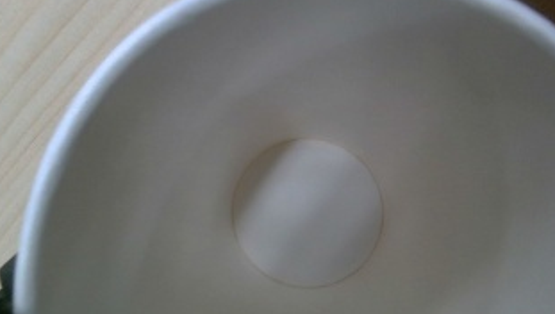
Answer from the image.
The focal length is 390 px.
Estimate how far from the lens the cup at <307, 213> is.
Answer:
I'd say 15.4 cm.
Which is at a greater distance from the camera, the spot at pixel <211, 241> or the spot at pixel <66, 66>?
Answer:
The more distant is the spot at pixel <66, 66>.
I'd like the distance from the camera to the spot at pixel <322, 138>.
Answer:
Around 14.8 cm.
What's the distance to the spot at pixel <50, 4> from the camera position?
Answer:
It's 16.3 cm away.
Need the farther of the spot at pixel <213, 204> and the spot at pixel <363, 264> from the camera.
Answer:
The farther one is the spot at pixel <363, 264>.
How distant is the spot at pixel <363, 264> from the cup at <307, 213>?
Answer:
It's about 2.9 cm.
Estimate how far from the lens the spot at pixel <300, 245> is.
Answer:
15.3 cm or so.
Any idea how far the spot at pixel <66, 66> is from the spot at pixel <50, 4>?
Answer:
My estimate is 2.7 cm.
